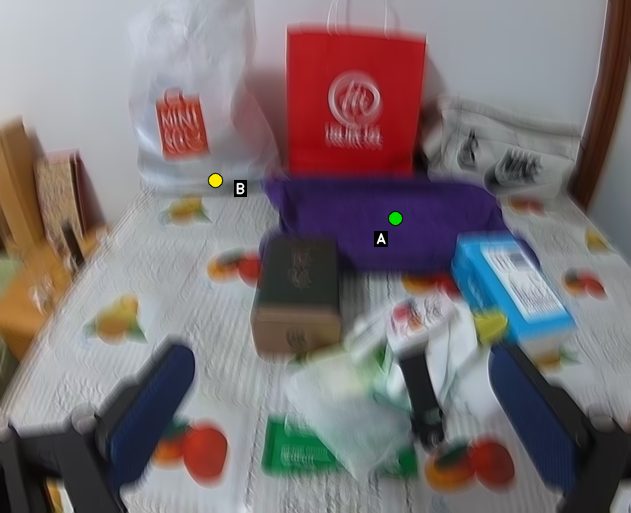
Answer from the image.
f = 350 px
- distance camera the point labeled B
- 56.4 cm
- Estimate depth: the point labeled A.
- 53.3 cm
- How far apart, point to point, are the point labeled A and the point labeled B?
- 30.2 cm
